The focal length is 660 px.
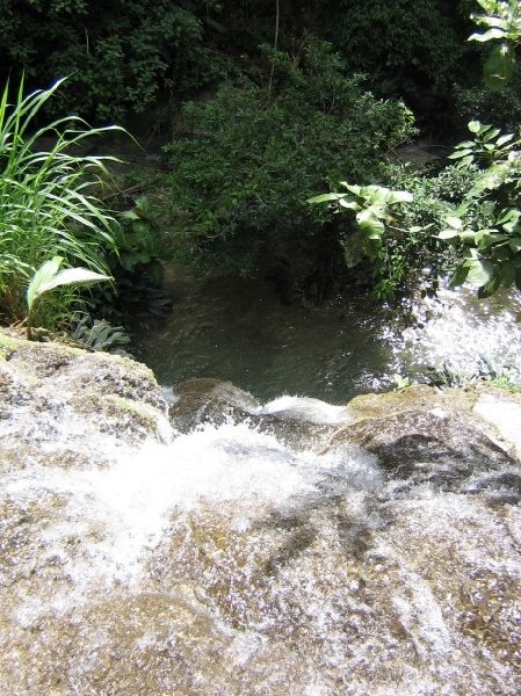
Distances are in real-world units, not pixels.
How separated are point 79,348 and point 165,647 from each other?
209 centimetres

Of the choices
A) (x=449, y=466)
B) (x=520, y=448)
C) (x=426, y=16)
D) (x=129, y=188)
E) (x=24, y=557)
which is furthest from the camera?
(x=426, y=16)

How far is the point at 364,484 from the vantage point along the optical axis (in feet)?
8.87

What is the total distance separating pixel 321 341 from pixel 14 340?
109 inches

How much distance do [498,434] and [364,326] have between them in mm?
2282

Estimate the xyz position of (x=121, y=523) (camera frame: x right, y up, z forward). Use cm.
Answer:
(-49, -61, 230)

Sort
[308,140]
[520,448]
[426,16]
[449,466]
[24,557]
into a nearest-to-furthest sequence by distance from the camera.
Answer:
[24,557] → [449,466] → [520,448] → [308,140] → [426,16]

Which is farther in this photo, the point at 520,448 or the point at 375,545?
the point at 520,448

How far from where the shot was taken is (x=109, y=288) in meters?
5.29

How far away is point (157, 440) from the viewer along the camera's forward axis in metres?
3.03

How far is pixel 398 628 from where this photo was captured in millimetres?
1882

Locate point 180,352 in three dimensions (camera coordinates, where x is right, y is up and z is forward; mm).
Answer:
(-655, -33, 5387)

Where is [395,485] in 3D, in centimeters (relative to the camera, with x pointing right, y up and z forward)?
(54, -56, 266)

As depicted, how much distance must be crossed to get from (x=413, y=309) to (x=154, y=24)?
436cm

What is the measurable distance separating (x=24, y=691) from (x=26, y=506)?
0.70 m

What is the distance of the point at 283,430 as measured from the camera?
3.77m

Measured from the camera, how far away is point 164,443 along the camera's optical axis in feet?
10.2

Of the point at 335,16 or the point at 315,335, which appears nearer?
the point at 315,335

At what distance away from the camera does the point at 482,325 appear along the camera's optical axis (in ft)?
17.4

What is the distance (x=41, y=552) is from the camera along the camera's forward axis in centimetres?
210

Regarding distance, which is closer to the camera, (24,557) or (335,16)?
(24,557)

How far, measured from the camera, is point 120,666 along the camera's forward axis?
5.75ft

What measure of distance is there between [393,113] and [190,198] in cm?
177
